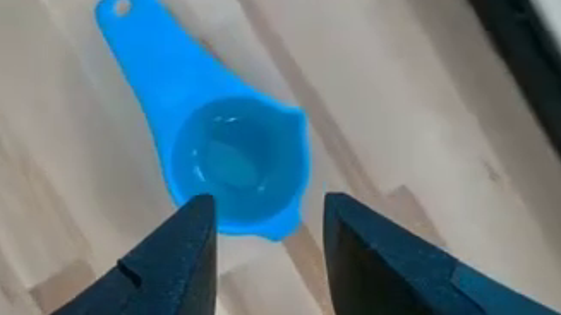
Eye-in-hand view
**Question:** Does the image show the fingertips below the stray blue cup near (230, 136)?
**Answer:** Yes.

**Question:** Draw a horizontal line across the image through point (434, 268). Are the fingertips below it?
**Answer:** No.

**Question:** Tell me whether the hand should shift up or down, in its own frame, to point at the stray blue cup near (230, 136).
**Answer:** Down.

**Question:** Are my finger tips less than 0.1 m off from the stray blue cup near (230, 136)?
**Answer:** No.

